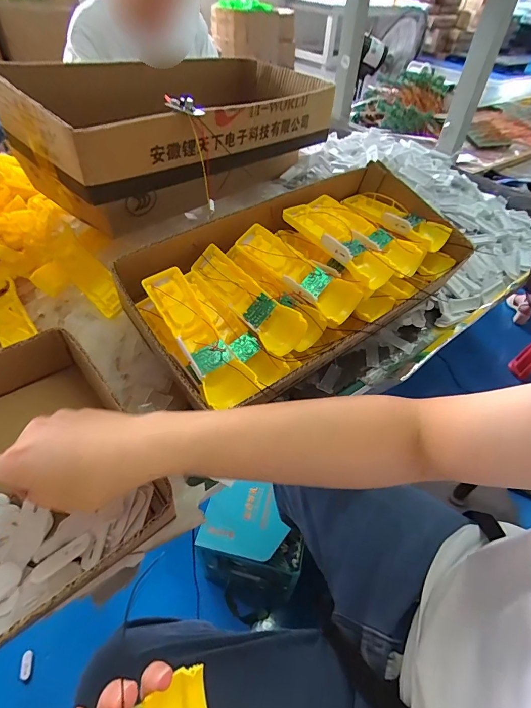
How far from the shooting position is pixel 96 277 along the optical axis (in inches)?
19.50

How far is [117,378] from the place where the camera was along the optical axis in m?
0.43

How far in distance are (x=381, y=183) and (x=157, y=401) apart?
18.10 inches

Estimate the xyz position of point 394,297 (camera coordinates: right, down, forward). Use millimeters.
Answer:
(165, -71, 469)

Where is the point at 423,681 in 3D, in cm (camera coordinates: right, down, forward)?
(13.7, 28.6, 31.8)

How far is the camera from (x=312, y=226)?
49.8 centimetres

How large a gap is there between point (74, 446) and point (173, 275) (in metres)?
0.21

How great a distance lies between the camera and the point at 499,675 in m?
0.27

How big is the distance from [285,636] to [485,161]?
52.36 inches

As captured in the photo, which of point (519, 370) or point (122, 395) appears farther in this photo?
point (519, 370)

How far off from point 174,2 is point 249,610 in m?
1.60

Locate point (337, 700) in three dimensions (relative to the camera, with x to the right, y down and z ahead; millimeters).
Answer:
(80, 384, 405)

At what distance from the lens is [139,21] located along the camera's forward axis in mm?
1090

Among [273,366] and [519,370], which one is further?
[519,370]

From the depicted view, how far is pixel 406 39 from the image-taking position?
81.22 inches

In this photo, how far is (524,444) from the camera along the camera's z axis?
0.26 meters

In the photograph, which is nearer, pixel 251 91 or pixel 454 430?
pixel 454 430

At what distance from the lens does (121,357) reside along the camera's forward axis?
1.501ft

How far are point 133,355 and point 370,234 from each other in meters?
0.34

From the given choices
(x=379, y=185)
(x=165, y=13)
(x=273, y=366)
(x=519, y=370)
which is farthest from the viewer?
(x=519, y=370)

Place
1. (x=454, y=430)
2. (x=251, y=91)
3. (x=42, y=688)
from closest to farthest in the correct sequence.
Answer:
(x=454, y=430) < (x=251, y=91) < (x=42, y=688)

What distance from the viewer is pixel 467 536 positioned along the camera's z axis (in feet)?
1.51

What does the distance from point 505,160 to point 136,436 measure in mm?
1398
